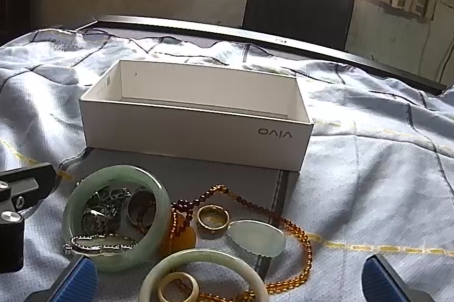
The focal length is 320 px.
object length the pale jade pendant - 3.9 cm
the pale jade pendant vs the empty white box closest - the pale jade pendant
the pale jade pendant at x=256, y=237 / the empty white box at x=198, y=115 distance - 9.8 cm
